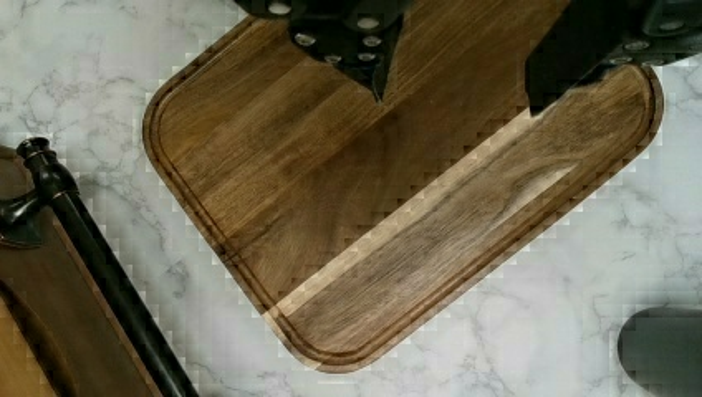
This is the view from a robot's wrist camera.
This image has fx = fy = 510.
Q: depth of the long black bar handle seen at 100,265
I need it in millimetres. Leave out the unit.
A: 392
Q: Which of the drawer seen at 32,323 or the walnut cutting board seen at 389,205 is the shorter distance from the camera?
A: drawer
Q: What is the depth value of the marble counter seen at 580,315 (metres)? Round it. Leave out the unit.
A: 0.43
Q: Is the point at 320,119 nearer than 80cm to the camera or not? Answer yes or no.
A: Yes.
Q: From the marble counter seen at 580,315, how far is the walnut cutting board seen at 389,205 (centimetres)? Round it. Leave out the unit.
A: 18
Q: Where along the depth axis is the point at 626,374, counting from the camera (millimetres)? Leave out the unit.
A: 424
